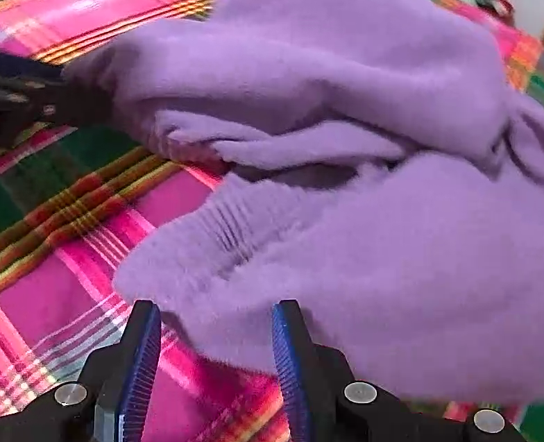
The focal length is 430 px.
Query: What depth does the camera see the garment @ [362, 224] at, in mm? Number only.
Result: 182
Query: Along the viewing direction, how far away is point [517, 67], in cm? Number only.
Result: 41
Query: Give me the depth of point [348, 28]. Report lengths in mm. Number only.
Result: 200
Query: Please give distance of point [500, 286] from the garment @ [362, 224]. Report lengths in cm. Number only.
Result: 7
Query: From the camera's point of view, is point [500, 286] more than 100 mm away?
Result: yes
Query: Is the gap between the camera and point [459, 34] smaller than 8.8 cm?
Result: no
